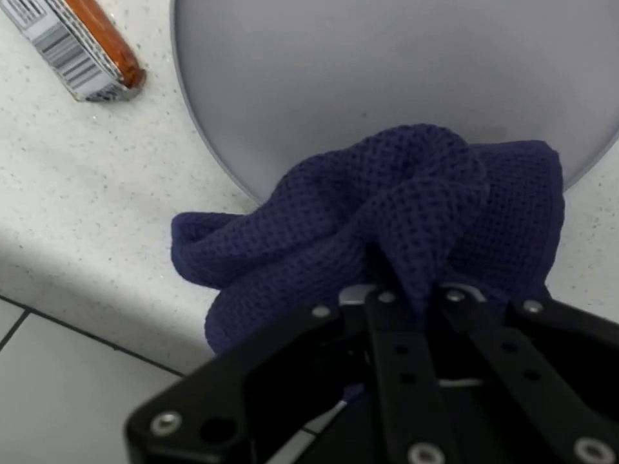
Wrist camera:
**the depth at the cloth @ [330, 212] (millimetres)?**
~158 mm

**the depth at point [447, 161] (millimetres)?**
~143 mm

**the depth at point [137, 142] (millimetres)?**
~319 mm

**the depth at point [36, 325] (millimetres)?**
~417 mm

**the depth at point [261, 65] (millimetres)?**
~278 mm

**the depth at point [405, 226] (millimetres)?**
~133 mm

